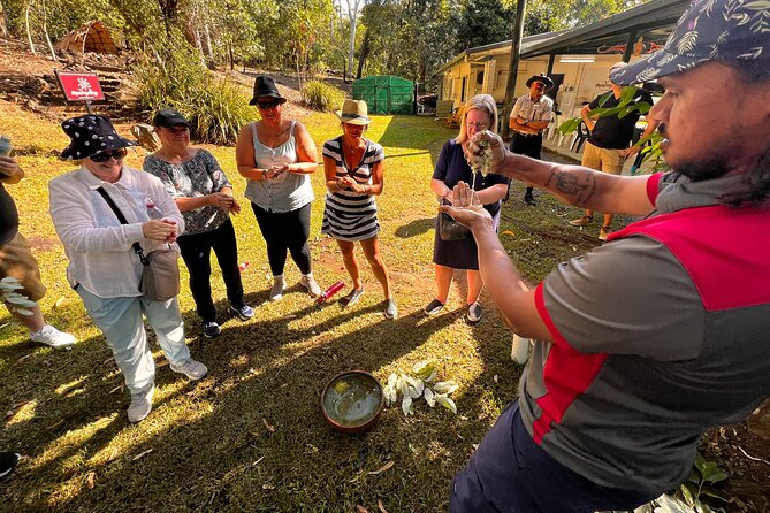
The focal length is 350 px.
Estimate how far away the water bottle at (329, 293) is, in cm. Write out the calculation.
Edges: (317, 302), (344, 282)
True size ≈ 41.4 cm
Size in pixels = √((344 - 317)² + (302 - 282)²) = 34 px
Depth = focal length · true size / size in pixels = 350 · 41.4 / 34 = 426.2 cm
